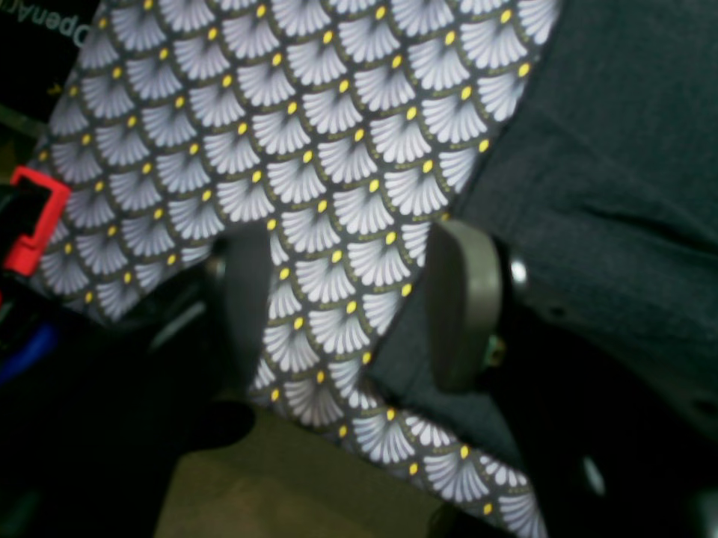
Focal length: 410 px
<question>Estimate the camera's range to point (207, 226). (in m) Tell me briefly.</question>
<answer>It's about 0.215 m away.</answer>
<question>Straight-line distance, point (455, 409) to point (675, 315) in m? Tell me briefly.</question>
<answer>Estimated: 0.109 m.</answer>
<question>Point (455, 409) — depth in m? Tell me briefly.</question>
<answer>Roughly 0.196 m.</answer>
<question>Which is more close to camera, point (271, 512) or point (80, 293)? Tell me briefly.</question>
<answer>That would be point (80, 293).</answer>
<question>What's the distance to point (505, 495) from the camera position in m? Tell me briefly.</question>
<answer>Maybe 0.196 m.</answer>
